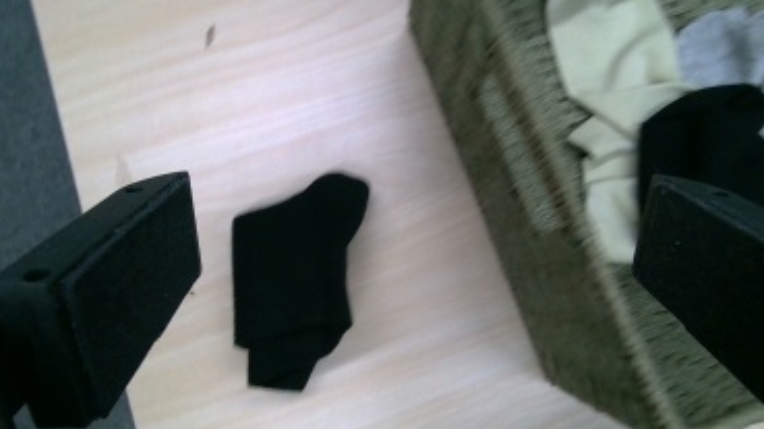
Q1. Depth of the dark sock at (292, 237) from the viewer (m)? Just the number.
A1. 0.275

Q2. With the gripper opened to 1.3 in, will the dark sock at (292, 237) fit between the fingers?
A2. No.

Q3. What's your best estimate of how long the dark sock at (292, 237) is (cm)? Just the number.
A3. 11.7

